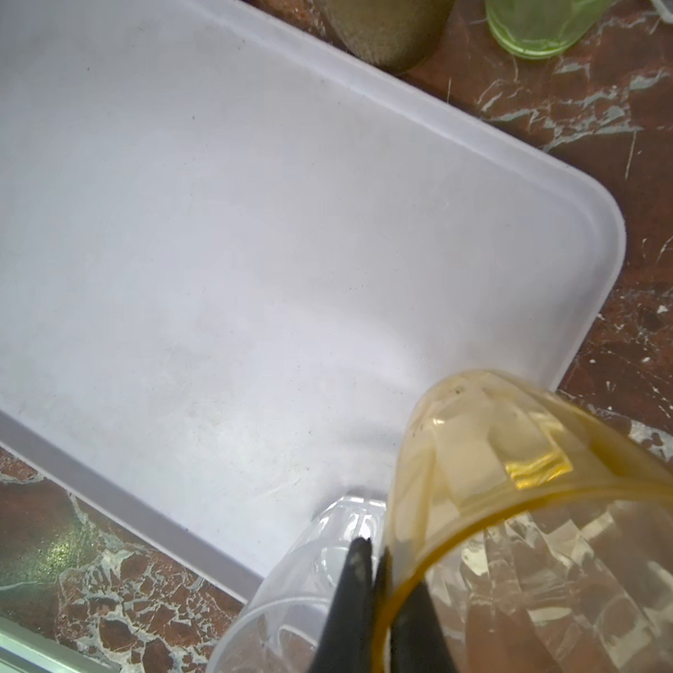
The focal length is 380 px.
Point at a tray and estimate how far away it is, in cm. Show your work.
Location: (208, 241)
Edges: (100, 509), (333, 48)
Size in the image = √((333 − 100)² + (509 − 48)²) = 517 px
Actual size ≈ 27.2 cm
Distance from the camera = focal length × actual size ÷ size in the image = 380 × 27.2 ÷ 517 = 20.0 cm
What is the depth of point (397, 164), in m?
0.201
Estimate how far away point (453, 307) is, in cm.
20.2
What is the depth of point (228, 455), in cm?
22.3
